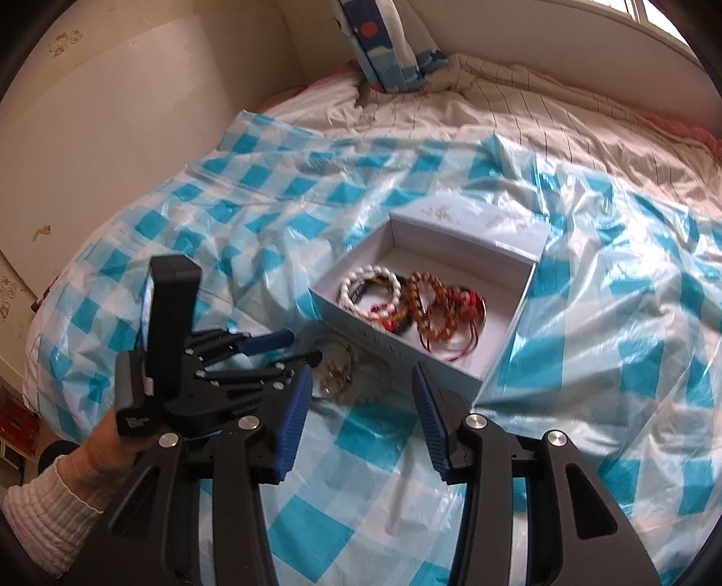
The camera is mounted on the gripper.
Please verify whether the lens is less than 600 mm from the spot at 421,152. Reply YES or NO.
YES

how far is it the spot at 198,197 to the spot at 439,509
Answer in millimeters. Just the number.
626

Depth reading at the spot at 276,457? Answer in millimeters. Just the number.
67

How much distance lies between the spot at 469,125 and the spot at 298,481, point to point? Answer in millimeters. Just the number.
711

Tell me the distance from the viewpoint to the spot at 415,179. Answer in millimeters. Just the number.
439

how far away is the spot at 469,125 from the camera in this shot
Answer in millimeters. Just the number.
511

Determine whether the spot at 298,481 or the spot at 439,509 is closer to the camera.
spot at 439,509

